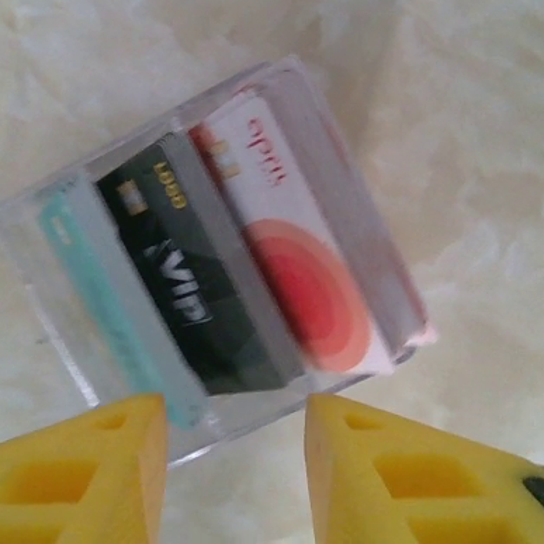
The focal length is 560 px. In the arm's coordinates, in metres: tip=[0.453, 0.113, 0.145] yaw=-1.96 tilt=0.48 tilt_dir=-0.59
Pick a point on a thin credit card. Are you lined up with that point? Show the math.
Thin credit card: at (182, 266)
Going straight down, the gripper lands at: (207, 326)
Error right in the picture ~ -0.008 m
Error up in the picture ~ 0.020 m
Picture right, in the arm's axes = (cos(yaw), sin(yaw)) = (cos(-1.96), sin(-1.96)) = (-0.379, -0.925)
Picture up, in the arm's axes = (-sin(yaw), cos(yaw)) = (0.925, -0.379)
Move = error right * picture right + error up * picture up = -0.008 * (-0.379, -0.925) + 0.020 * (0.925, -0.379) = (0.022, 0.000) m
New position = tip + move = (0.453, 0.113) + (0.022, 0.000) = (0.475, 0.113) m
Distance to move = sqrt(0.022**2 + 0.000**2) = 0.022 m
Lined up (within 0.02 m)? 0.022 >= 0.02, so no
